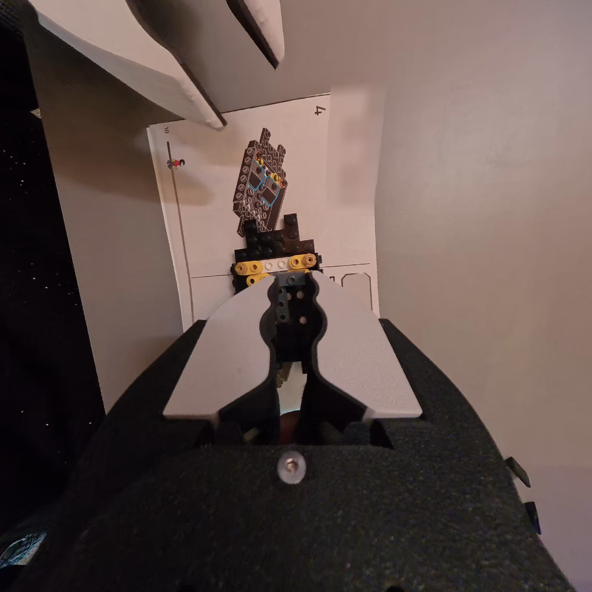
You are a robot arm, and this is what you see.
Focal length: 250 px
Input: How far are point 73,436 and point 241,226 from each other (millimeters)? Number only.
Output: 204
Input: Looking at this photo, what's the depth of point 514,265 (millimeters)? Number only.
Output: 145
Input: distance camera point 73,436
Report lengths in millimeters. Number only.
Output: 188
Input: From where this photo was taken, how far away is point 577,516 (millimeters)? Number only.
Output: 166
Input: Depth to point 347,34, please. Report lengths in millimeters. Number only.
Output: 134
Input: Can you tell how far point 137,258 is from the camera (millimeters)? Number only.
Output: 163
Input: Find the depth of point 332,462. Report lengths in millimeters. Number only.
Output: 50
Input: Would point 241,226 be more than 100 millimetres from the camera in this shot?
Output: Yep
